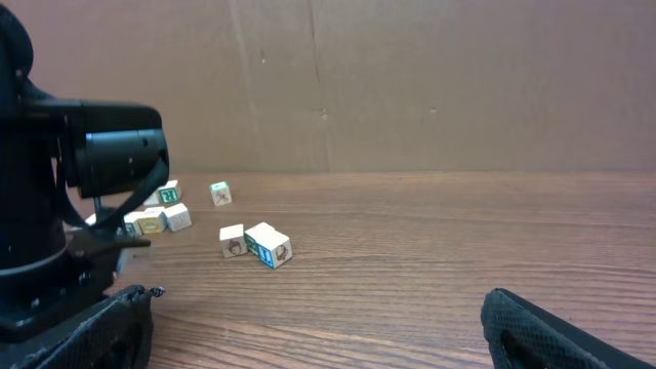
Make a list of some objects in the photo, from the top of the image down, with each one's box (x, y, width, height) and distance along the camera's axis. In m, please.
white toy block: [210, 181, 22, 25]; 0.571 m
white toy block: [164, 203, 28, 29]; 0.506 m
white toy block: [244, 222, 31, 33]; 0.425 m
white toy block: [219, 224, 29, 34]; 0.429 m
white toy block: [257, 230, 35, 39]; 0.396 m

